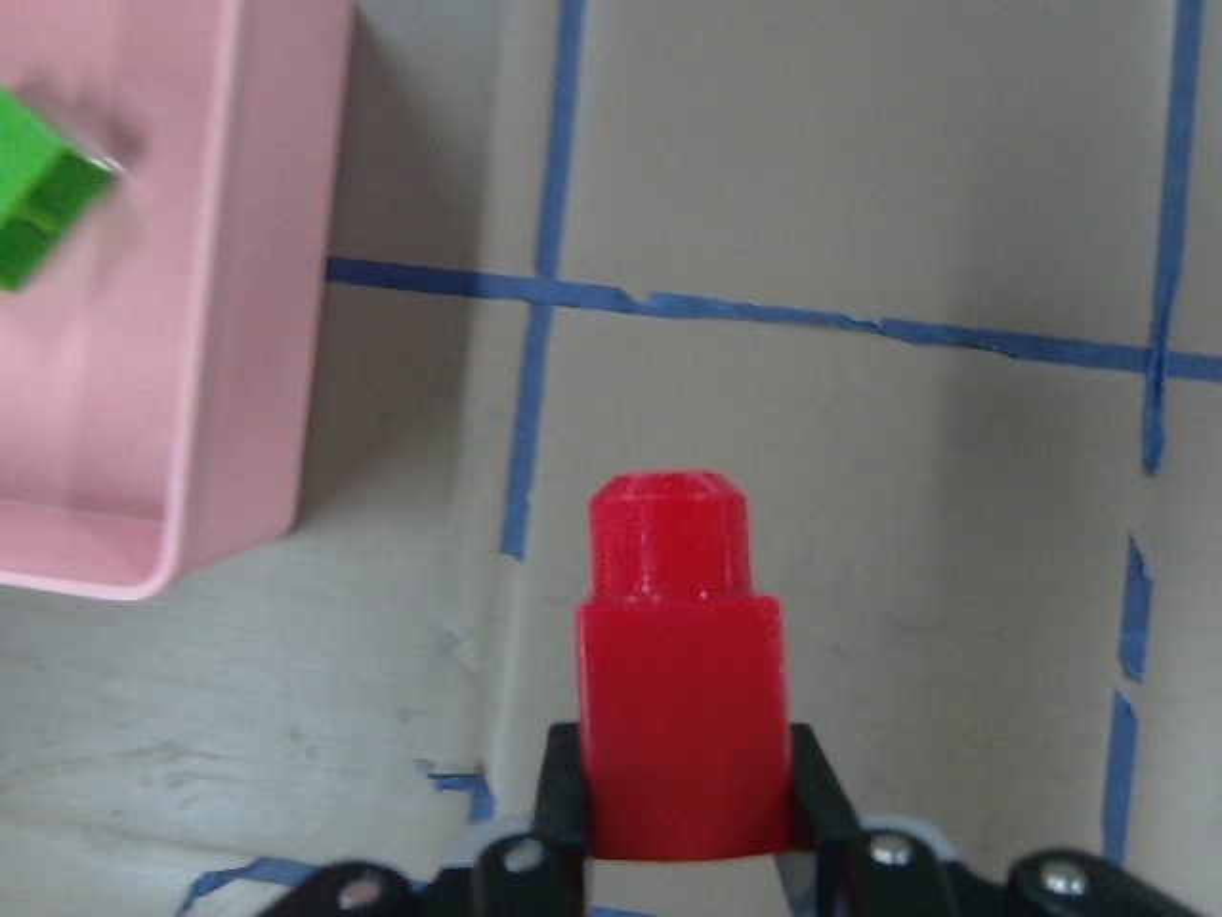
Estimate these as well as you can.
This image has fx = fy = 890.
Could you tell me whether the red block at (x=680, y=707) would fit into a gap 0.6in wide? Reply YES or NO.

NO

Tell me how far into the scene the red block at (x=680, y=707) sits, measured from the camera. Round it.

~14cm

